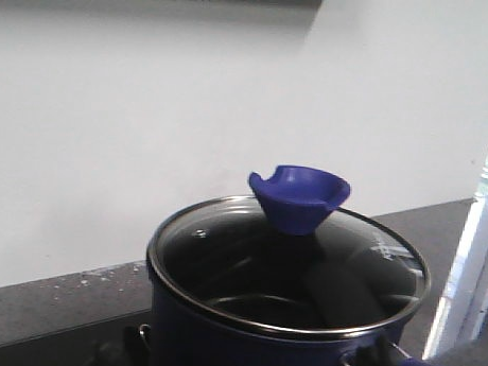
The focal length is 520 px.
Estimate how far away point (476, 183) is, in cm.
86.1
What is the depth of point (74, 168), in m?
0.51
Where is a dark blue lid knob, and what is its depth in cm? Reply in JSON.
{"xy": [309, 190], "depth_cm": 31.7}
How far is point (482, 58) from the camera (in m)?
0.75
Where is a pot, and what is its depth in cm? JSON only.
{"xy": [309, 285], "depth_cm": 29.6}
